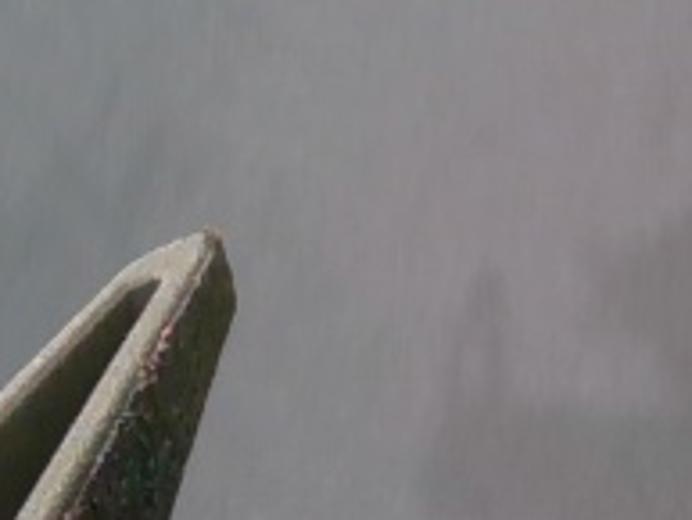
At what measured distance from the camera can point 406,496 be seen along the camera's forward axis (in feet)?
0.91

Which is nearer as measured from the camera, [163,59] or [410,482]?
[410,482]

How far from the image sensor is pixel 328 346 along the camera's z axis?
299 mm

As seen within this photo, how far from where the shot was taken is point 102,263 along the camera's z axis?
0.33 meters

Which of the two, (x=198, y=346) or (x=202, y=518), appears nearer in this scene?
(x=198, y=346)

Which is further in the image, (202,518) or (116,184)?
(116,184)

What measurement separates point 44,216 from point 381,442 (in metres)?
0.12

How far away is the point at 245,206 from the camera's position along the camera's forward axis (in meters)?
0.32

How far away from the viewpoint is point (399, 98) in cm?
32.3

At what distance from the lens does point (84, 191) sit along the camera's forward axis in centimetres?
33.6

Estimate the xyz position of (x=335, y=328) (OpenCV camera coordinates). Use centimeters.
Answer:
(-0.1, 1.7, 30.0)

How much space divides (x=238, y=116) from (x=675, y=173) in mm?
121

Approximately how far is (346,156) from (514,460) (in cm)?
9.7

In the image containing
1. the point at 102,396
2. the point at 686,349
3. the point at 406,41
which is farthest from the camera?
the point at 406,41

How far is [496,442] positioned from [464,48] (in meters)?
0.11

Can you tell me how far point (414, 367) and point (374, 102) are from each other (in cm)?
7.8

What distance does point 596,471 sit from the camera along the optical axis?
10.49 inches

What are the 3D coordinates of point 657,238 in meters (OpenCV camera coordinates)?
(0.079, -0.006, 0.286)

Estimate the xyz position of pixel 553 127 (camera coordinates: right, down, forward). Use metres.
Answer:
(0.056, -0.035, 0.306)

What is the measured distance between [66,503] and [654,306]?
211 millimetres

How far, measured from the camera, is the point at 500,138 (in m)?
0.31

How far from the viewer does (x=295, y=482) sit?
286 millimetres

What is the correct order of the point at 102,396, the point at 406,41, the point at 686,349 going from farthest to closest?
1. the point at 406,41
2. the point at 686,349
3. the point at 102,396
